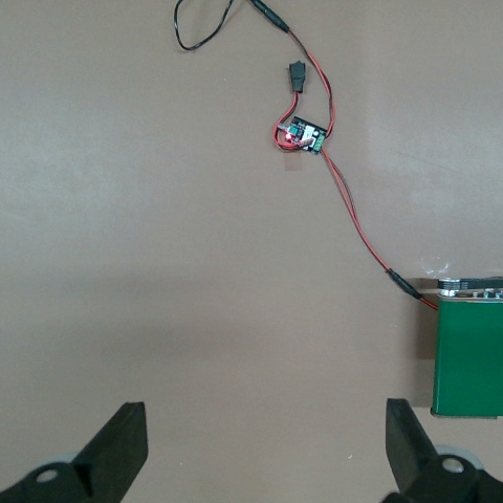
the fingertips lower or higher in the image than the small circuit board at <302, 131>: lower
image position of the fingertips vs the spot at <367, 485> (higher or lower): higher
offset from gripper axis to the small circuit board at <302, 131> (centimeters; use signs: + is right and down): [2.0, -19.4]
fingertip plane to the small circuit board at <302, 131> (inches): 15.5
